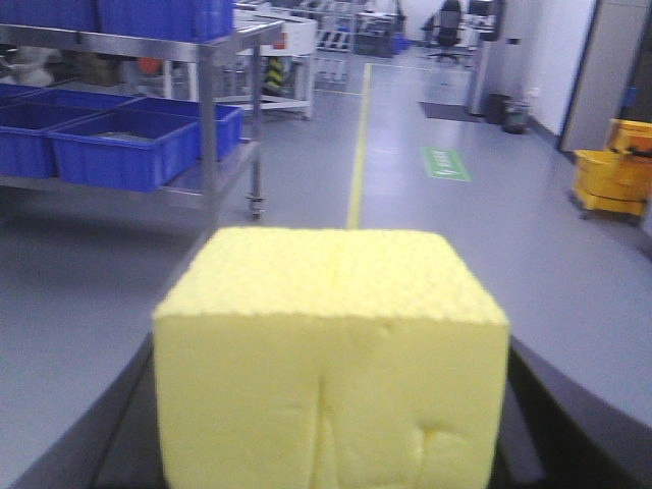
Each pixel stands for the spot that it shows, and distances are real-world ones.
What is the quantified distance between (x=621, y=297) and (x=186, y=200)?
1.753 m

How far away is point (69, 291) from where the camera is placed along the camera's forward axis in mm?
1765

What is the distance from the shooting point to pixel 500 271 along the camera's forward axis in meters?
2.191

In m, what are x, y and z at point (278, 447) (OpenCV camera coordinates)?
(-0.007, 0.033, 0.075)

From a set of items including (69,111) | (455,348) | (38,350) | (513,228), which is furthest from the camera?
(513,228)

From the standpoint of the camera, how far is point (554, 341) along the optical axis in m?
1.771

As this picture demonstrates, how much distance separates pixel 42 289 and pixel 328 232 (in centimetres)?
195.0

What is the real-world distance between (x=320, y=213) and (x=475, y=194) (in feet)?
3.379

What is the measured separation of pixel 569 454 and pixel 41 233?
2385 mm

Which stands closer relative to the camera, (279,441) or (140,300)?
(279,441)

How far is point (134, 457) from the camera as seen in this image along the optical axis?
0.245 ft

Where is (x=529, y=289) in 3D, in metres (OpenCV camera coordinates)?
(0.817, 0.257, 2.070)

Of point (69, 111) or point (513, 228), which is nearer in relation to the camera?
point (69, 111)

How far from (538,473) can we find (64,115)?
2.278 meters

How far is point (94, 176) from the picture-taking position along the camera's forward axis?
1.641 m

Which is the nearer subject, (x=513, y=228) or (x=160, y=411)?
(x=160, y=411)

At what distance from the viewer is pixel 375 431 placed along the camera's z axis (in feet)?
0.250

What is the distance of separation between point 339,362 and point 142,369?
1.59 inches

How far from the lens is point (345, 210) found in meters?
2.632

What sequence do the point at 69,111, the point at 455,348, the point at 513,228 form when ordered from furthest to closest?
1. the point at 513,228
2. the point at 69,111
3. the point at 455,348

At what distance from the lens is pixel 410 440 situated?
0.077 metres

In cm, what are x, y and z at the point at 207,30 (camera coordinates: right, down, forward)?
(-38.6, -62.5, 160.8)

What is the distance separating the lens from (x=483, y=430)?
78 mm
